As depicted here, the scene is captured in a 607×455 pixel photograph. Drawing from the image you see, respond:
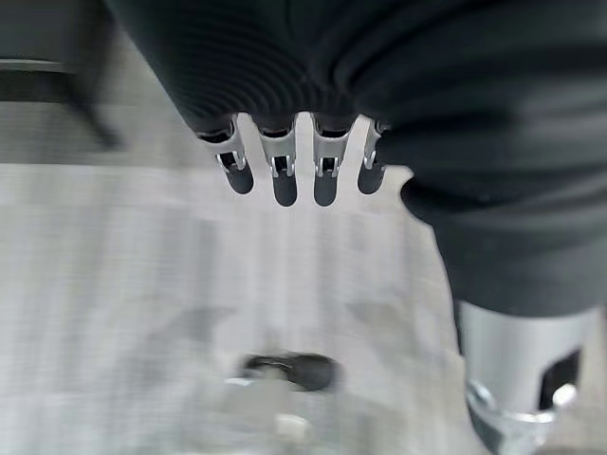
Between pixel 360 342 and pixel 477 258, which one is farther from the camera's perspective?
pixel 360 342

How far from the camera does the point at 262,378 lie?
1.724 ft

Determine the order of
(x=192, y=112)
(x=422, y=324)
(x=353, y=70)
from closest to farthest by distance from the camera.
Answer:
1. (x=353, y=70)
2. (x=192, y=112)
3. (x=422, y=324)

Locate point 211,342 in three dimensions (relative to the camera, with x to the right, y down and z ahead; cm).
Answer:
(-17.8, 17.6, 52.9)

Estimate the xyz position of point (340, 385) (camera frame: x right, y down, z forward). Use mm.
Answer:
(54, 259, 545)

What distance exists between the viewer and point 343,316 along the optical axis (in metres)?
0.57

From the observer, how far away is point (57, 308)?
0.50 meters

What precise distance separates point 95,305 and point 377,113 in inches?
23.85

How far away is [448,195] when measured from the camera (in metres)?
0.07

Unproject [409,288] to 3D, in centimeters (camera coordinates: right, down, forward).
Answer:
(20.3, 9.1, 60.8)

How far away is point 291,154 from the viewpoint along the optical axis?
0.504 feet

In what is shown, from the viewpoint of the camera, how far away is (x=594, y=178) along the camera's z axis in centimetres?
5.1

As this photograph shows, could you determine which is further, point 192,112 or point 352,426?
point 352,426

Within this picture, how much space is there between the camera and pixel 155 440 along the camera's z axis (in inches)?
18.95

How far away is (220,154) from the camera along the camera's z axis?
0.14 m

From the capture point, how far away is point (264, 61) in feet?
0.22

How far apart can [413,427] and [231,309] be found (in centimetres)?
40.2

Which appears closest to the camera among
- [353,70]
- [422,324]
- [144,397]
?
[353,70]

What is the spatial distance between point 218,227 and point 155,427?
1.167 ft

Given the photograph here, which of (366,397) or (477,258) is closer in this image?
(477,258)

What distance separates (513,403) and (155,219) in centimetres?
60.1

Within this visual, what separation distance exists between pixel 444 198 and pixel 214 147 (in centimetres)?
10.1

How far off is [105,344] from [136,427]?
144 millimetres
